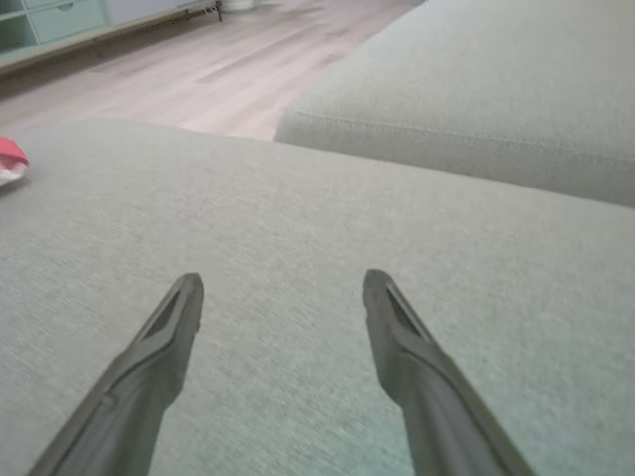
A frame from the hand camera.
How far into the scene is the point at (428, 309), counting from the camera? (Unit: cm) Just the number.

18.2

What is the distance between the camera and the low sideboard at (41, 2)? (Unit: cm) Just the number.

173.9

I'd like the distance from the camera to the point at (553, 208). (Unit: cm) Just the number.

26.8

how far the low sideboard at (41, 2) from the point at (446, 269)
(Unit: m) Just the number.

2.334

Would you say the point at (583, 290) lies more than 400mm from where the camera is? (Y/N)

N

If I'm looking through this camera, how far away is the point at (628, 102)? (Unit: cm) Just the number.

43.8

